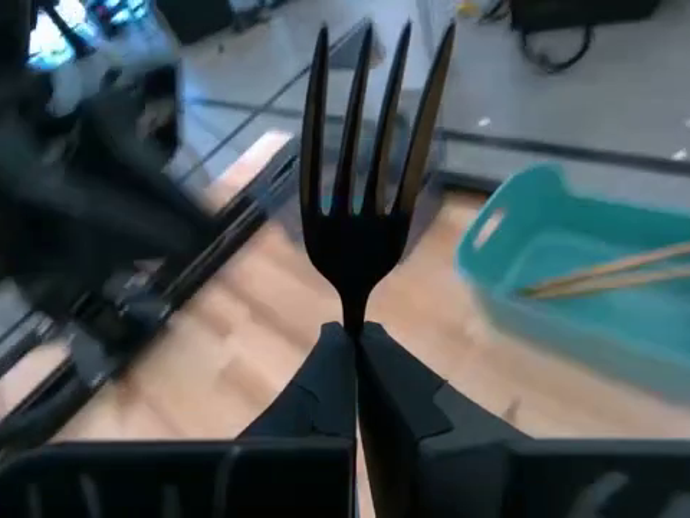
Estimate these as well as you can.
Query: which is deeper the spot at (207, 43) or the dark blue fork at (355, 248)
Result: The spot at (207, 43) is further away.
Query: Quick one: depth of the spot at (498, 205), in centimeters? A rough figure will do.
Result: Approximately 41 centimeters.
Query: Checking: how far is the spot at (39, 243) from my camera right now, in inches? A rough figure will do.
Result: Somewhere near 6 inches.
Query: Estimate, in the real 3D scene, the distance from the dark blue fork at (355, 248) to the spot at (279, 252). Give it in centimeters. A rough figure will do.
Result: Approximately 49 centimeters.
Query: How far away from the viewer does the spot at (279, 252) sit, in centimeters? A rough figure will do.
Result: 58 centimeters from the camera.
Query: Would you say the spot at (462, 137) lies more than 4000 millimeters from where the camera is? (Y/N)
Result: N
